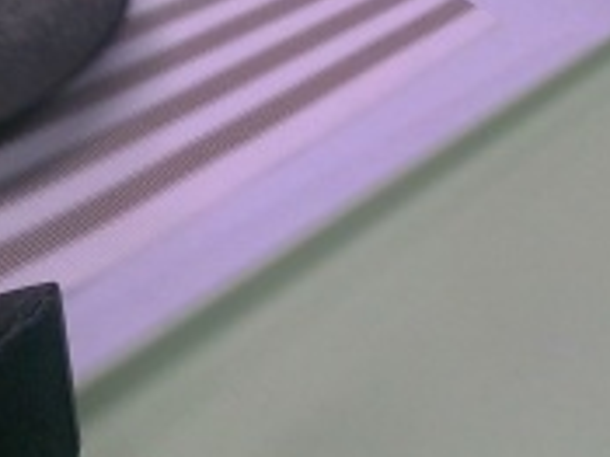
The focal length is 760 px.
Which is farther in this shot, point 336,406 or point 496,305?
point 496,305

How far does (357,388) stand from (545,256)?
88mm

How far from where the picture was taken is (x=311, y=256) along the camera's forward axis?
22.6cm

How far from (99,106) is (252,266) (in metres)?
0.094

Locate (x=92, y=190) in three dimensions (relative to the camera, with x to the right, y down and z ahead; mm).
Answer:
(-65, -11, 242)

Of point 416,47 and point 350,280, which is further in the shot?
point 416,47

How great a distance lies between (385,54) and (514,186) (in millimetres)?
86

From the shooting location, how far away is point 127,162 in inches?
9.94

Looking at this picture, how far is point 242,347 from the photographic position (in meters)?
0.206

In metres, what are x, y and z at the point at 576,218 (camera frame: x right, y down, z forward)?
(0.097, -0.004, 0.264)

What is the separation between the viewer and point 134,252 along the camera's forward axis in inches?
8.95

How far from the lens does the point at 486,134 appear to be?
0.908 feet

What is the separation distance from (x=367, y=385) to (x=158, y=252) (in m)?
0.074

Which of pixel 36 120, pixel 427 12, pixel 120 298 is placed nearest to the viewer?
pixel 120 298

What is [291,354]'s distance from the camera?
0.207 meters

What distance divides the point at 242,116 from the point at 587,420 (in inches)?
6.13

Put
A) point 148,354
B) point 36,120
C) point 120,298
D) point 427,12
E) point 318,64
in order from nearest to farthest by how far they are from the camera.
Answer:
point 148,354
point 120,298
point 36,120
point 318,64
point 427,12

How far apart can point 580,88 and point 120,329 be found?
218 mm

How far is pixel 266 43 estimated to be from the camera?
12.22 inches

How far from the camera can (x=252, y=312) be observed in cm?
21.3

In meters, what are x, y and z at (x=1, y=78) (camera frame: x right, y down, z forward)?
(-0.093, -0.046, 0.246)

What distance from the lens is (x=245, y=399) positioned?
19.6cm

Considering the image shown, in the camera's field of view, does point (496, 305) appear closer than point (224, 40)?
Yes
